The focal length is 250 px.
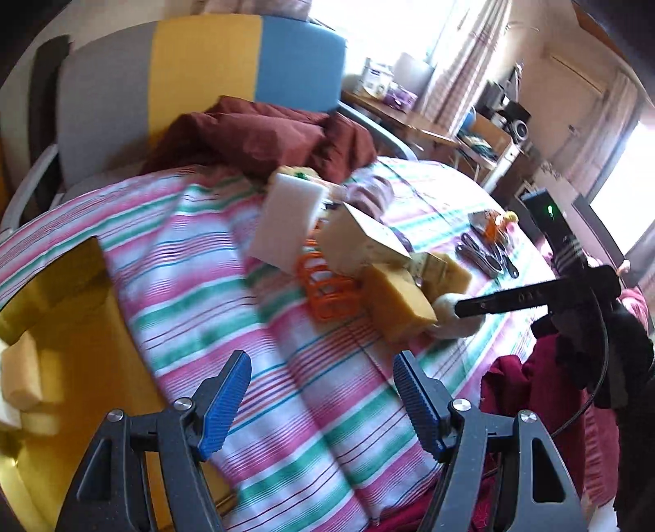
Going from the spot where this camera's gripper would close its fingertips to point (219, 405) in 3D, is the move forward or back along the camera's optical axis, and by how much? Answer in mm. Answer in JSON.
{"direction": "back", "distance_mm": 52}

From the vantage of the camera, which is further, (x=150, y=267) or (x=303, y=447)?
(x=150, y=267)

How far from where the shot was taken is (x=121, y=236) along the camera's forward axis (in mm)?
239

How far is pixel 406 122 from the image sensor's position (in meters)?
0.956

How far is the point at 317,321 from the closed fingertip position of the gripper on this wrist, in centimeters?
11.4

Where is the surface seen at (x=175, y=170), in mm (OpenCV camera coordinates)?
(-242, -184, 332)

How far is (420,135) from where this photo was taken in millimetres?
978

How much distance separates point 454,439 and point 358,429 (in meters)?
0.154

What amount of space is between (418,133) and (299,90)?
60.3 centimetres

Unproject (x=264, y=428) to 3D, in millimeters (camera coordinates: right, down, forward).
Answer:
(-46, 121, 173)

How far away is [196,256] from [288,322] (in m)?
0.127

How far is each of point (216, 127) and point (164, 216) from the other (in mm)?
178

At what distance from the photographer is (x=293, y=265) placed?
0.265 m

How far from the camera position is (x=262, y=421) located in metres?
0.177

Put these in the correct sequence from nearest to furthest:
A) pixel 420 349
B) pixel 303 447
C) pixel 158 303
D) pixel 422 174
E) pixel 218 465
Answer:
pixel 218 465
pixel 303 447
pixel 158 303
pixel 420 349
pixel 422 174

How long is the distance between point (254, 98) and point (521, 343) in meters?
1.023

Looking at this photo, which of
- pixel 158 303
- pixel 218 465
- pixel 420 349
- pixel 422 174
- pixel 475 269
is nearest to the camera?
pixel 218 465

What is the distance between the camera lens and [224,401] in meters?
0.083

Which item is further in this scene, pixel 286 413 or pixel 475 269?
pixel 475 269

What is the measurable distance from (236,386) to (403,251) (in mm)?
212

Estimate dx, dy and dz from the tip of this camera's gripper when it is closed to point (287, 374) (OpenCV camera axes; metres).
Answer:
(-0.029, 0.050, 0.081)

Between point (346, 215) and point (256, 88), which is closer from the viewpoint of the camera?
point (346, 215)

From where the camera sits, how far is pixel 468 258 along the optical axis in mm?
418

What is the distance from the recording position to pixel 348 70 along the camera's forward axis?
3.327 ft

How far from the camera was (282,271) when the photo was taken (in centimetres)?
26.9

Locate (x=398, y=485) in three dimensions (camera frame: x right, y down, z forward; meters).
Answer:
(0.073, 0.191, 0.163)

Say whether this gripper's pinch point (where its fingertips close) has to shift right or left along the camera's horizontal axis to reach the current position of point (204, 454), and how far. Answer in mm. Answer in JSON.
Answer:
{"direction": "left", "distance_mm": 36}
